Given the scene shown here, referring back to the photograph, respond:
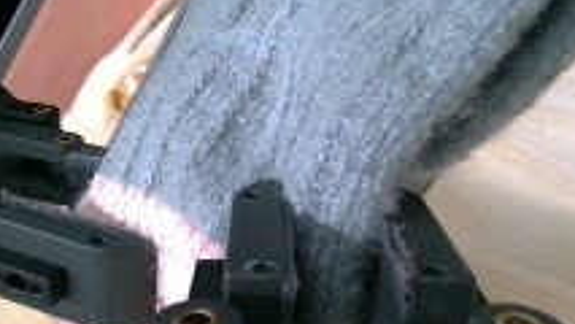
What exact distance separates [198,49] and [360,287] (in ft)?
0.23

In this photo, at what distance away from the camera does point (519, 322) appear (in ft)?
0.23

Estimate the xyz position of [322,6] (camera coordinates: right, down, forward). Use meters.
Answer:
(0.007, -0.030, 0.113)

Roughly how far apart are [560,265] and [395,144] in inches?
5.66

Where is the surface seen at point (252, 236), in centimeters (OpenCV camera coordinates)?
(-0.5, 1.1, 8.2)

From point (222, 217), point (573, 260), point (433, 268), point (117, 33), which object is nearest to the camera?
point (433, 268)

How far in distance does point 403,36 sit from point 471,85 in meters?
0.01

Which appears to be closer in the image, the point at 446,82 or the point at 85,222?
the point at 446,82

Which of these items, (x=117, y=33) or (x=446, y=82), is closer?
(x=446, y=82)

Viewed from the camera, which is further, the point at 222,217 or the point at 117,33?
the point at 117,33

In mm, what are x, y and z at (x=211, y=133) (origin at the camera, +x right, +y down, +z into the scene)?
(-16, -6, 123)

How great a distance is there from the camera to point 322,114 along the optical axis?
9.9 centimetres

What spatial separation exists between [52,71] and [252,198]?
0.35 meters

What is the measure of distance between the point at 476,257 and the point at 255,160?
0.14 m

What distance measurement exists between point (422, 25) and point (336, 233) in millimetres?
35

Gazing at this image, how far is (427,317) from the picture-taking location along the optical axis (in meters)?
0.07

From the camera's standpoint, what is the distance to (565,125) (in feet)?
0.74

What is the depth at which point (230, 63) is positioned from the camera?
12.8 cm

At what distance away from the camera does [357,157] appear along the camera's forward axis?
9.3cm

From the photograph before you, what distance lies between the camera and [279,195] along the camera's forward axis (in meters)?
0.10

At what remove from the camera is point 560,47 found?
0.09 meters

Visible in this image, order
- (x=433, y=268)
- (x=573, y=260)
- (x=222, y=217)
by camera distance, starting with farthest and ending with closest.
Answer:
1. (x=573, y=260)
2. (x=222, y=217)
3. (x=433, y=268)

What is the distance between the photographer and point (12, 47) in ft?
1.26
